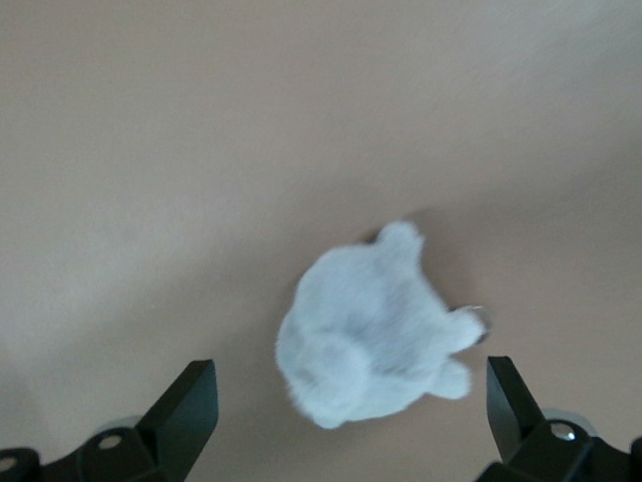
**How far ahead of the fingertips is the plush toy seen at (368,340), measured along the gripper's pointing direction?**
Around 3.4 inches forward.

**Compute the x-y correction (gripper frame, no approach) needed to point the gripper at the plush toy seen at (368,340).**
The gripper should go 0.2 inches right and 1.1 inches down.

